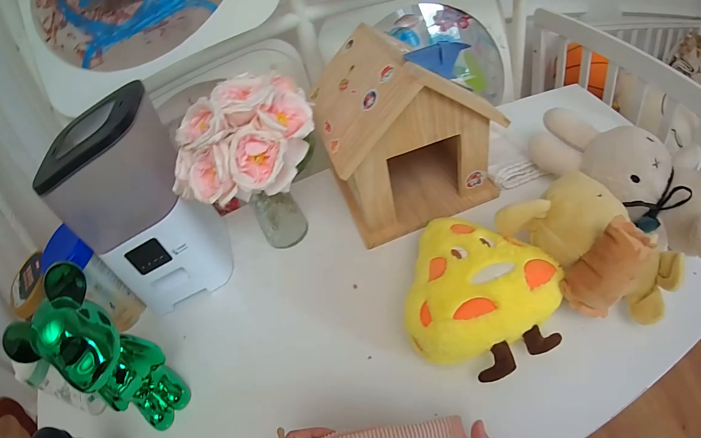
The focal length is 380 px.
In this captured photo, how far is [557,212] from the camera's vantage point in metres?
0.39

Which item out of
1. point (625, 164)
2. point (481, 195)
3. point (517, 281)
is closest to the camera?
point (517, 281)

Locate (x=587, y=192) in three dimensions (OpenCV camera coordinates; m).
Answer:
(0.280, -0.038, 0.384)

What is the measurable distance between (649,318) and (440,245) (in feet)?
0.96

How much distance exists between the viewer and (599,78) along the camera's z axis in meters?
0.74

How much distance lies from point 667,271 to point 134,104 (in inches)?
27.73

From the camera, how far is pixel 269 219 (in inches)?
22.25

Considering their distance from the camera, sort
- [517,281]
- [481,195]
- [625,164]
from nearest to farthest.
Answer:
[517,281] < [625,164] < [481,195]

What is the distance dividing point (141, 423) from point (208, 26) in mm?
617

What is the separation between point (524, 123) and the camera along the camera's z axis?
69.7 centimetres

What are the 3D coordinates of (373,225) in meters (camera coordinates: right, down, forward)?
(0.033, 0.009, 0.550)

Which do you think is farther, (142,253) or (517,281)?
(142,253)

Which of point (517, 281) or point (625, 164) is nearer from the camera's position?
point (517, 281)

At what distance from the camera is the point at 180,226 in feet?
1.67

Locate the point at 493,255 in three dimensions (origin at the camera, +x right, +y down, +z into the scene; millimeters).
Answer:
(158, 39, 395)

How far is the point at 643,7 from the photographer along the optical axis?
915 millimetres

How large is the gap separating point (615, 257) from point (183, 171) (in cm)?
51.5

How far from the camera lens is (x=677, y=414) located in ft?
2.34

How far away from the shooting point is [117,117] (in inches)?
15.03

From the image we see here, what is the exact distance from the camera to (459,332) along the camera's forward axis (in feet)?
1.18

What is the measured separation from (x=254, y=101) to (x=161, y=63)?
228mm

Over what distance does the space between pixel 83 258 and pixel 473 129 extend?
59.4cm
